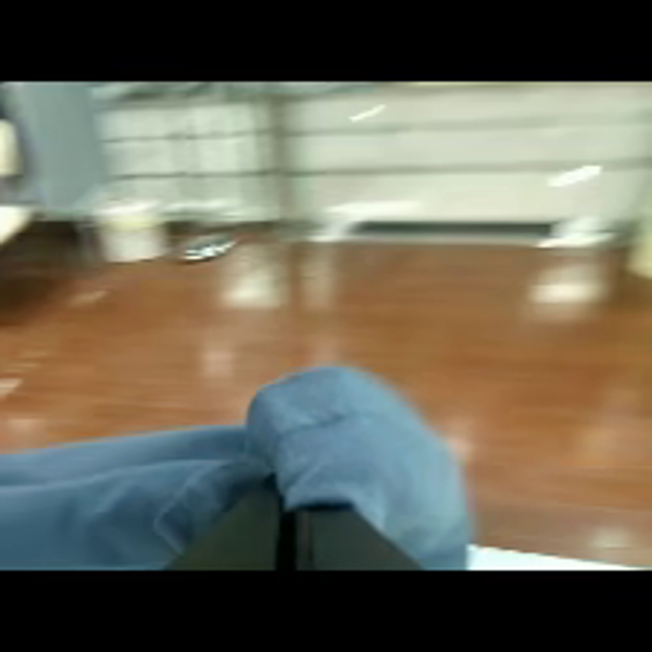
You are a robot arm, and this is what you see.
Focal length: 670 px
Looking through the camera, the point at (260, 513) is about 160 millimeters away.
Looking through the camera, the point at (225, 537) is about 146 millimeters away.
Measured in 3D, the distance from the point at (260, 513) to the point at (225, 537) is 16 millimeters.
